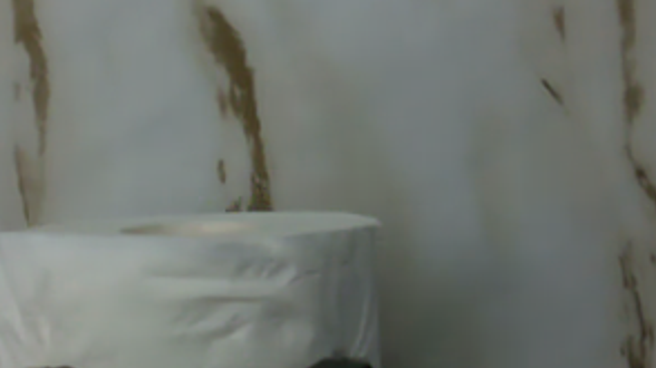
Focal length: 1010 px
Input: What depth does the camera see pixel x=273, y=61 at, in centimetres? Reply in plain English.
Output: That's 35.1 cm.
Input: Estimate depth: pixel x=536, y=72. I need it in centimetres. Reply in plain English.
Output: It's roughly 35.9 cm from the lens.
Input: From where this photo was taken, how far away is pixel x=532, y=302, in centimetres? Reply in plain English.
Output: That's 36.8 cm.
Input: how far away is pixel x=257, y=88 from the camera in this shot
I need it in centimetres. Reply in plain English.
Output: I'd say 35.2 cm.
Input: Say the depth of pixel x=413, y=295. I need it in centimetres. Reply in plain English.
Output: 36.4 cm from the camera.
